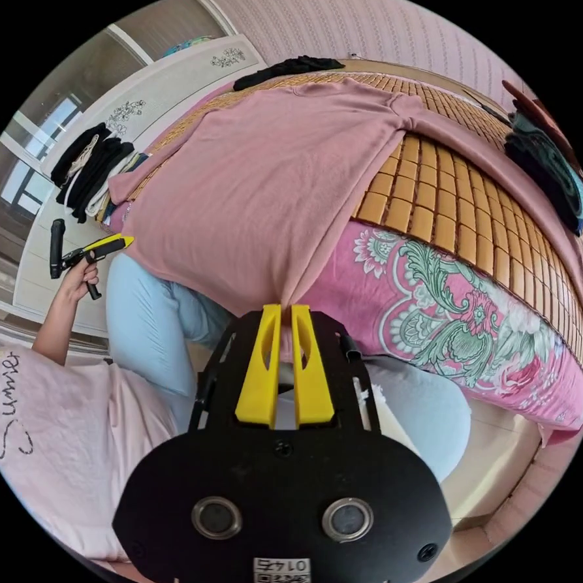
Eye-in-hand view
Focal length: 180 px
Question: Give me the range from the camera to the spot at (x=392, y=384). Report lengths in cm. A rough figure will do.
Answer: about 14 cm

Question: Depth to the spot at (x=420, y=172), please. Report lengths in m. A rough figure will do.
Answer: about 0.18 m

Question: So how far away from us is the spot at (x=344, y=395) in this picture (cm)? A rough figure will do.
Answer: about 6 cm

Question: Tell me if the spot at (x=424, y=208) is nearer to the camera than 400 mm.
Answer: yep

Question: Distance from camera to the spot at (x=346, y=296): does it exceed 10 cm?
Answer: yep

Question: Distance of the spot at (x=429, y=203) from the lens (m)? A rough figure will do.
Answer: about 0.16 m

